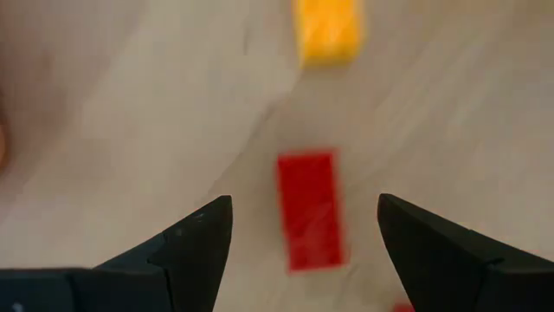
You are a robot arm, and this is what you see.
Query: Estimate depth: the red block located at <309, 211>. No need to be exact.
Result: 0.14 m
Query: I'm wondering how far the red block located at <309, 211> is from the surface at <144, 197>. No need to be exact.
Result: 0.10 m
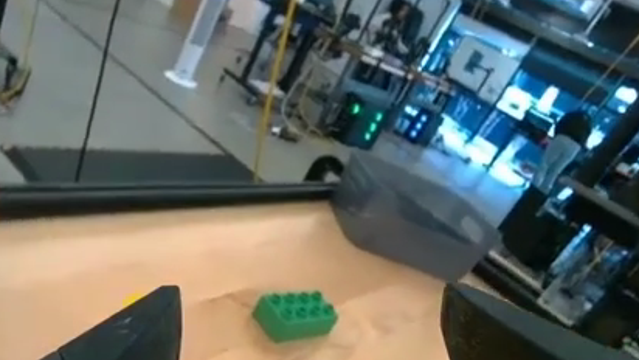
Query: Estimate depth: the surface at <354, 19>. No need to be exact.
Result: 4.55 m
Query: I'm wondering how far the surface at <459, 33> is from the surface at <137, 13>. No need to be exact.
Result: 3.18 m
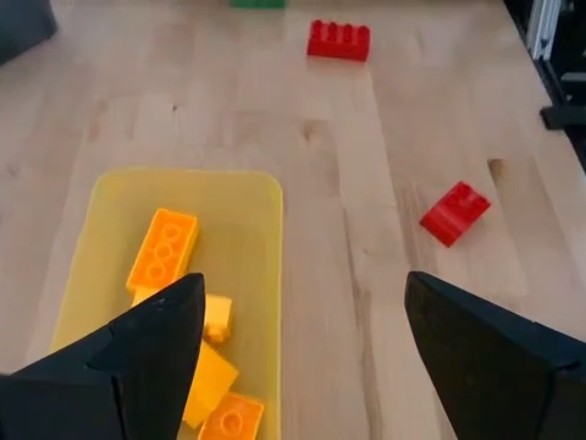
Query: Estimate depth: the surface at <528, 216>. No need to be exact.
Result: 0.35 m
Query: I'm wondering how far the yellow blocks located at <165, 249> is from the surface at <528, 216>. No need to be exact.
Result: 0.30 m
